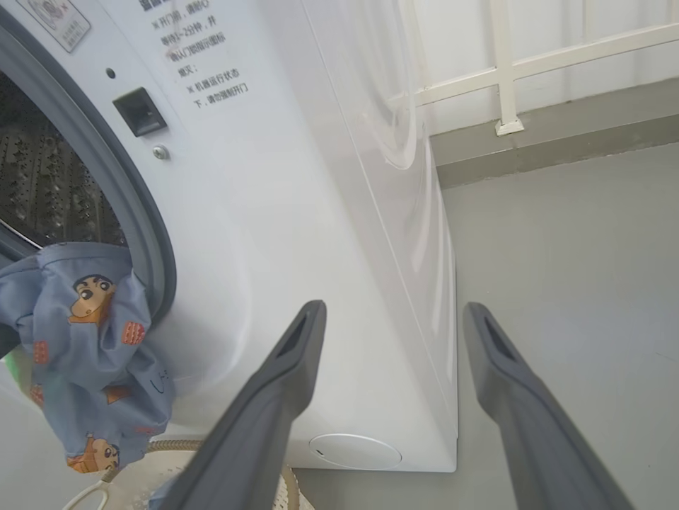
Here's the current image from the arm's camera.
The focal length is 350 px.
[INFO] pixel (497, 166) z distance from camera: 30 inches
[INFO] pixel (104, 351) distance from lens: 11 inches
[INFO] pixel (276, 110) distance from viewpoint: 6 inches
